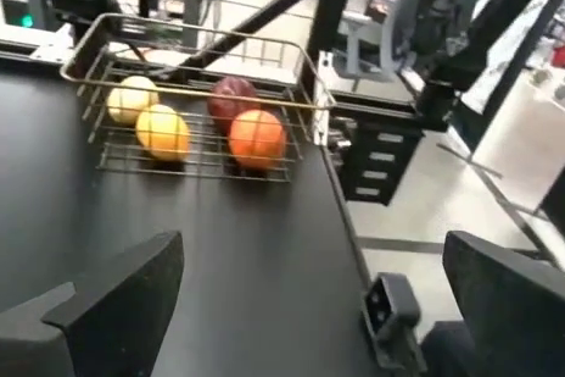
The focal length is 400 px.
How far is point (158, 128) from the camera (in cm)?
46.7
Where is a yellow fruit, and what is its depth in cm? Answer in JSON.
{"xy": [162, 128], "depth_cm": 46.8}
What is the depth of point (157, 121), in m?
0.472
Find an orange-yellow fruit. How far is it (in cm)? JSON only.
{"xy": [257, 134], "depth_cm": 48.1}
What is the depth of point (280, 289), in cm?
38.1
